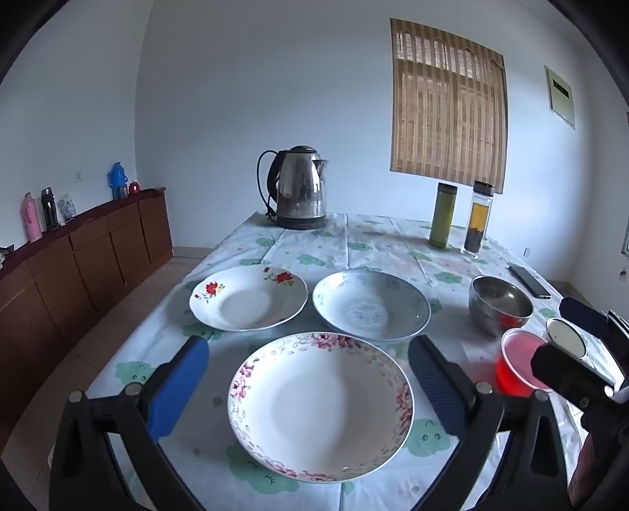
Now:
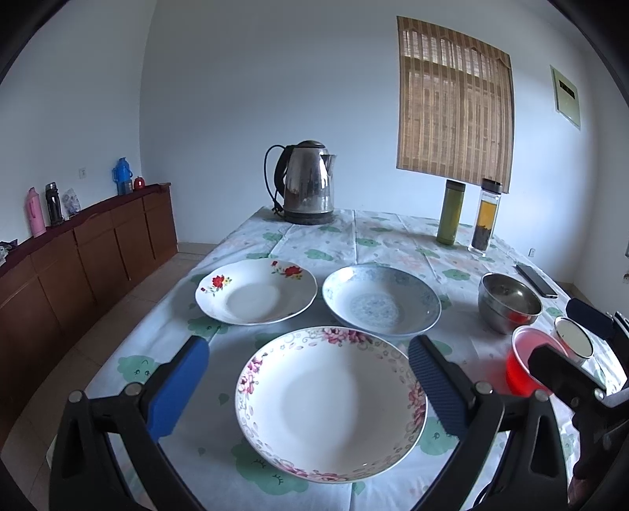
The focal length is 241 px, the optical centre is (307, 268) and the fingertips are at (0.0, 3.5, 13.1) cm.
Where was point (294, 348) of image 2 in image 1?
[284, 353]
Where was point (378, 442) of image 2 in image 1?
[366, 443]
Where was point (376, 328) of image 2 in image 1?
[365, 333]
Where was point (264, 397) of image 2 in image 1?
[255, 401]
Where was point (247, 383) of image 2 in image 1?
[239, 387]
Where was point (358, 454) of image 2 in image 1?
[346, 456]
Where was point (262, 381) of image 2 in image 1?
[254, 386]
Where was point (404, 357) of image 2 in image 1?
[392, 361]
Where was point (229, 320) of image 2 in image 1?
[222, 326]
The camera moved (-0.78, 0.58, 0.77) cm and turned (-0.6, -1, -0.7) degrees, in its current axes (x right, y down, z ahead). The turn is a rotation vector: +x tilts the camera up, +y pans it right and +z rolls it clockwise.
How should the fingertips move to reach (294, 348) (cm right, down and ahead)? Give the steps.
In image 1: (284, 353)
Lens distortion: small
Without the rotation = (284, 353) rotated by (0.6, 1, 0.7) degrees = (287, 350)
Shift in x = 287 - 294 = -7 px, too small to triangulate
Estimated depth: about 25.5 cm
Right of the camera: about -1.4 cm
Down from the camera: about 8.7 cm
From the fingertips = (right, down, depth) - fingertips = (-1.4, 8.7, 25.5) - (0.0, 3.5, 13.1) = (-1.4, 5.2, 12.4) cm
Between the fingers? no
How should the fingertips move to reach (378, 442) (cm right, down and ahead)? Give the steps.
In image 1: (366, 443)
Lens distortion: too large to triangulate
Estimated depth: about 16.1 cm
Right of the camera: about 6.1 cm
Down from the camera: about 14.9 cm
From the fingertips = (right, down, depth) - fingertips = (6.1, 14.9, 16.1) - (0.0, 3.5, 13.1) = (6.1, 11.4, 3.0) cm
Between the fingers? no
